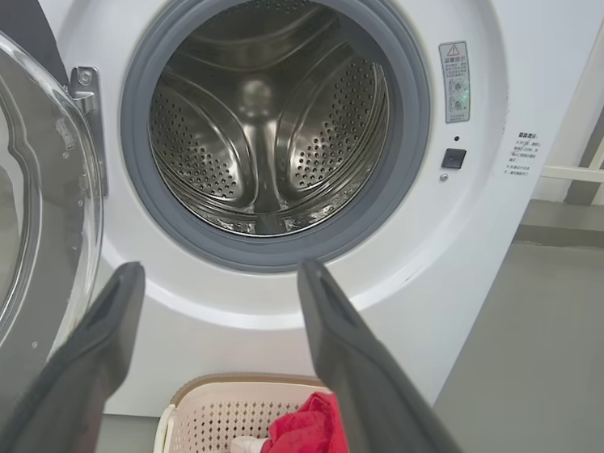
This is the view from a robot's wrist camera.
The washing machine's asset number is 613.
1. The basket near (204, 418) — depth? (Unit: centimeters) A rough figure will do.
Approximately 55 centimetres.
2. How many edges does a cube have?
A cube has 12 edges.
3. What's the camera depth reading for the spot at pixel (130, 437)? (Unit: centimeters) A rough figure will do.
The depth is 55 centimetres.
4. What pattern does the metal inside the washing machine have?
It is dotted with many small round holes.
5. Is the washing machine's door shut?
No, the door is open.
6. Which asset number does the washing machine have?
Asset number 613.
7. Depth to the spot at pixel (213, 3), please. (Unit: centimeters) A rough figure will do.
The depth is 38 centimetres.
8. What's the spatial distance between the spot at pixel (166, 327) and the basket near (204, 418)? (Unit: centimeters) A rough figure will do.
Around 15 centimetres.
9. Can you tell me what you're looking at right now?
I see a white front-loading washing machine with its round door open and an empty metal drum, with a basket holding something red below it.
